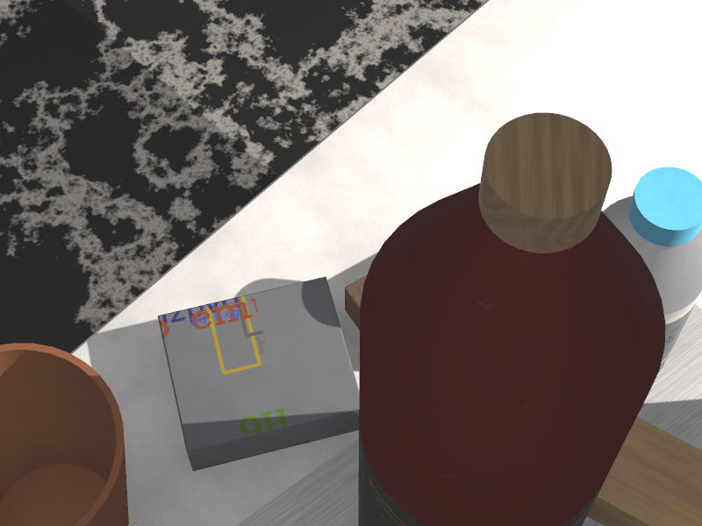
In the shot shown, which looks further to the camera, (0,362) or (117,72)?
(117,72)

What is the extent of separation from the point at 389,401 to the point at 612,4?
1.422 feet

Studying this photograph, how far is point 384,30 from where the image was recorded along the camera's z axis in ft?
5.33

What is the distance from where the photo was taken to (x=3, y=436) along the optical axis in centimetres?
55.5

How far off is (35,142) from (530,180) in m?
1.32

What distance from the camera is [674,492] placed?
55.4 cm

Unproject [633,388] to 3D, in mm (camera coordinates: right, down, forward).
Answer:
(77, 34, 349)

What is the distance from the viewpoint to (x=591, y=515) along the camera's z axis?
573mm

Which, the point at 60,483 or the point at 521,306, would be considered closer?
the point at 521,306

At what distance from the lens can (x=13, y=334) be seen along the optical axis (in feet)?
4.65

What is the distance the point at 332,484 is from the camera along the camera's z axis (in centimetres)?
58.6

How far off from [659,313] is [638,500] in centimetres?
21.4

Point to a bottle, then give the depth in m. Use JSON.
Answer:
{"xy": [505, 342], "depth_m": 0.326}

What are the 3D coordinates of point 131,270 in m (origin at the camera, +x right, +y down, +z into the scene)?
(-0.251, 0.009, 1.456)

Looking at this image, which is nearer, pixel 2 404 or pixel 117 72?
pixel 2 404

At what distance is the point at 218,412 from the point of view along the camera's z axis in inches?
22.61

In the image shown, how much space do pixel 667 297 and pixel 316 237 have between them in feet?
0.64

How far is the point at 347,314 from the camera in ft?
2.06
